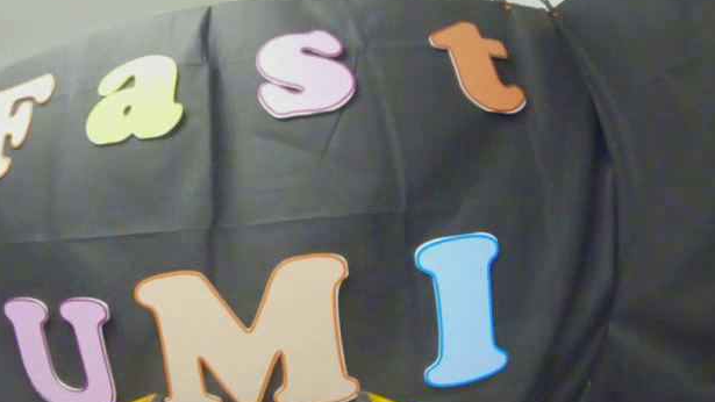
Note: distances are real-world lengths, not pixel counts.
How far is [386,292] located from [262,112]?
43.4 cm

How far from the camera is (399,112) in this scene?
710 millimetres

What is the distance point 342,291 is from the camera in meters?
0.61

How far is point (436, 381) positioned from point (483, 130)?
53.9 cm

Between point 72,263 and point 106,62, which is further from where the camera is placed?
point 106,62

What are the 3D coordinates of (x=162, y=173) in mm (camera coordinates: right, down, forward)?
(-349, -66, 627)

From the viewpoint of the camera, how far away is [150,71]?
0.69 meters

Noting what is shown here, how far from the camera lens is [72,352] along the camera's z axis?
0.51 metres

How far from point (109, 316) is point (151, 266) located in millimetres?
137

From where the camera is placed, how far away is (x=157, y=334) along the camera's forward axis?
1.786 feet

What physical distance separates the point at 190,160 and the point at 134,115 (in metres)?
0.18

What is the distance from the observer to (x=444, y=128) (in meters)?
0.71

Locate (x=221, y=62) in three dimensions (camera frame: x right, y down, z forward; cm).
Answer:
(-26.2, -34.2, 71.4)

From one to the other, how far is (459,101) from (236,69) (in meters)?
0.45

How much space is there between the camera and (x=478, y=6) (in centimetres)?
83.2

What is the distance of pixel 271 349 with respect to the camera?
22.30 inches

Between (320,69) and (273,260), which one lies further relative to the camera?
(320,69)

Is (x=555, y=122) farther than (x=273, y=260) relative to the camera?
Yes

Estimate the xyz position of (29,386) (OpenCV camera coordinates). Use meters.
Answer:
(-0.648, 0.424, 0.466)

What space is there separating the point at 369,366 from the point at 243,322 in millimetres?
230

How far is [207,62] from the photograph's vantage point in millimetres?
708
